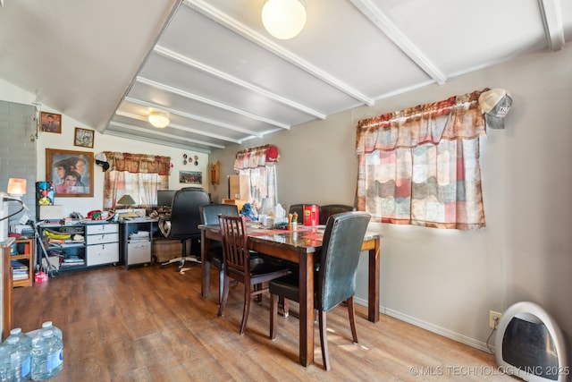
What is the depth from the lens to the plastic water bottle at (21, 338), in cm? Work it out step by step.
Edge pixels: (7, 337), (31, 347)
Actual size across the line of sight ≈ 16.3 cm
Size in the image = √((31 − 7)² + (347 − 337)²) = 26 px
Focal length ≈ 260 px
Depth = focal length × actual size / size in the image = 260 × 16.3 / 26 = 163.0 cm
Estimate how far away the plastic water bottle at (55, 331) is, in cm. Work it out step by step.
Edge pixels: (42, 323), (62, 334)
Actual size across the line of sight ≈ 15.6 cm
Size in the image = √((62 − 42)² + (334 − 323)²) = 23 px
Depth = focal length × actual size / size in the image = 260 × 15.6 / 23 = 176.3 cm
